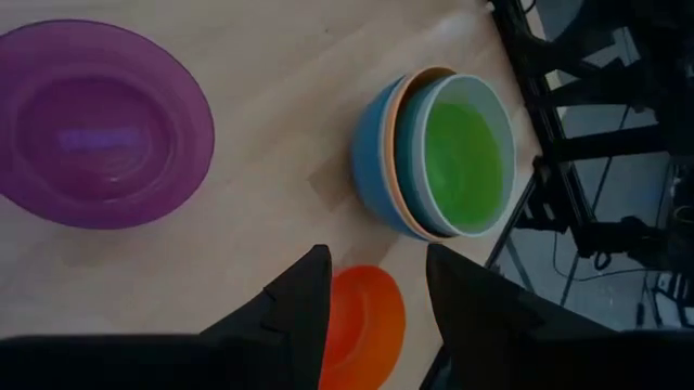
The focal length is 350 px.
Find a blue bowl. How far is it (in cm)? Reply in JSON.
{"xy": [367, 144], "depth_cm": 31.8}
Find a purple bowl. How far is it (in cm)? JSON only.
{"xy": [106, 128], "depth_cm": 23.3}
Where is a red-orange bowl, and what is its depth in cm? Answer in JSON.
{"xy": [367, 307], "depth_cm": 36.6}
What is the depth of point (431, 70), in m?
0.323
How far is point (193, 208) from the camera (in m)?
0.269
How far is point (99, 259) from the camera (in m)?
0.230
